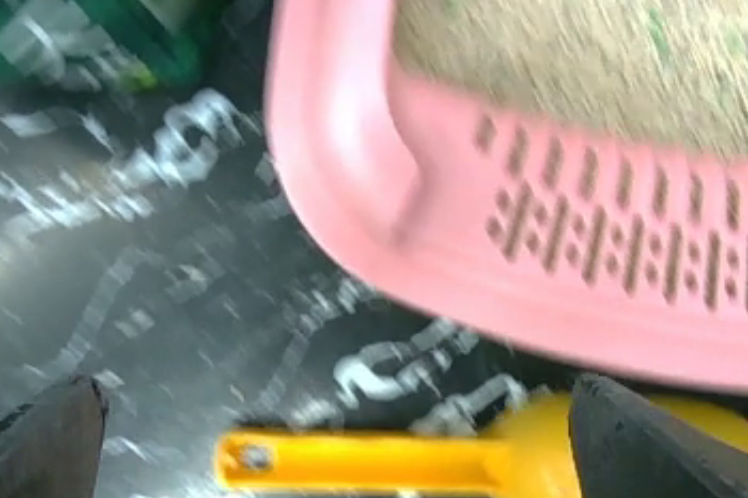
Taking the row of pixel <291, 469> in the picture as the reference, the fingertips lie above it.
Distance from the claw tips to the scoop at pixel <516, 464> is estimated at 0.20 meters.
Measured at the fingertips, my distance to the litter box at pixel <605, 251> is 0.15 meters.
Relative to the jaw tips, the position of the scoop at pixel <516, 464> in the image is lower.
